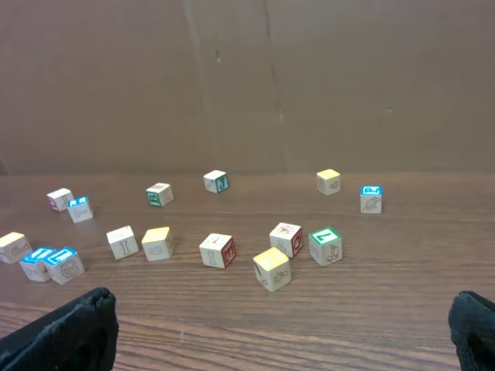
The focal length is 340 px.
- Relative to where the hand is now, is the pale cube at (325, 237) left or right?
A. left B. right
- B.
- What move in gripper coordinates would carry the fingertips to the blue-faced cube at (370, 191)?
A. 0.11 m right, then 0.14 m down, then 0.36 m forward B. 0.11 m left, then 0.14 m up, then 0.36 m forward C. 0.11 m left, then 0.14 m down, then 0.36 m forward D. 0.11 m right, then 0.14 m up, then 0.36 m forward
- A.
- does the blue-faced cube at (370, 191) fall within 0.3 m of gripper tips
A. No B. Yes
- A.
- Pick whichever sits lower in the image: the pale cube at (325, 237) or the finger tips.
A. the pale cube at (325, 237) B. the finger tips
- B.
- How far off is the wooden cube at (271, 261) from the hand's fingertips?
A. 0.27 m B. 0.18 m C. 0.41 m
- A.
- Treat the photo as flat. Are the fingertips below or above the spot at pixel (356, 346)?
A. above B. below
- A.
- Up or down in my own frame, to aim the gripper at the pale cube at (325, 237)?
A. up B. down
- B.
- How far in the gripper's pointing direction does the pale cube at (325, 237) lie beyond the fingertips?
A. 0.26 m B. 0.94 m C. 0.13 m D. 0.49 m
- A.
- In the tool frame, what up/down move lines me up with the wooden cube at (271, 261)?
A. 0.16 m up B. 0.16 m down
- B.
